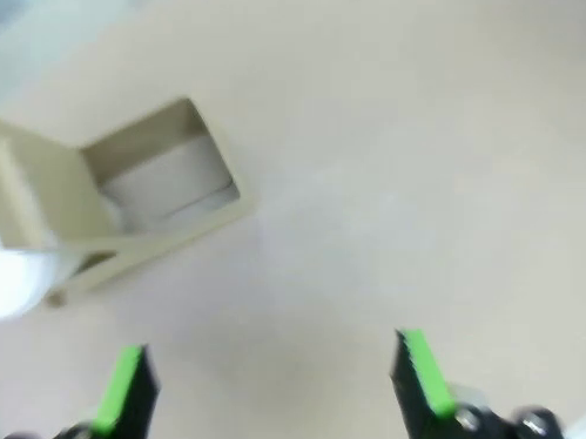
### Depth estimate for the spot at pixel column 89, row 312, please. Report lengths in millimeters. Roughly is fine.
362 millimetres, roughly.

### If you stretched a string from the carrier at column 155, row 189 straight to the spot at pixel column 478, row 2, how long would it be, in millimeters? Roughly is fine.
Around 378 millimetres.

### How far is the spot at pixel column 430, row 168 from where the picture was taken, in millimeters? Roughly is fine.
Close to 366 millimetres.

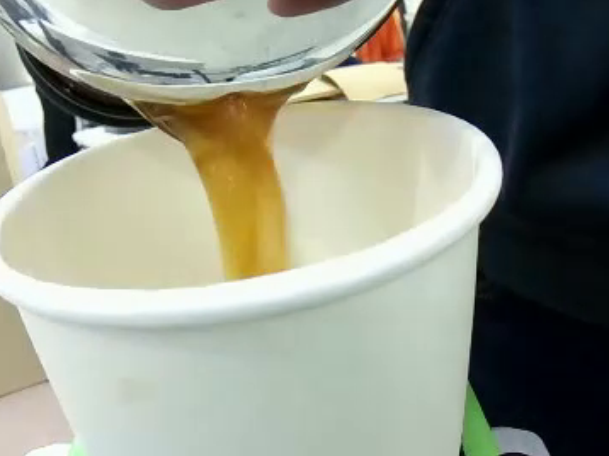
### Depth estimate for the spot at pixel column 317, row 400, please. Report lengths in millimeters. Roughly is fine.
74 millimetres, roughly.

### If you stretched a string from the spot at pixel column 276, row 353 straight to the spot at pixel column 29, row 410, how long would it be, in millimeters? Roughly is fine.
Around 417 millimetres.

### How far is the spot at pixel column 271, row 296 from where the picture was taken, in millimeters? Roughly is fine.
Close to 67 millimetres.

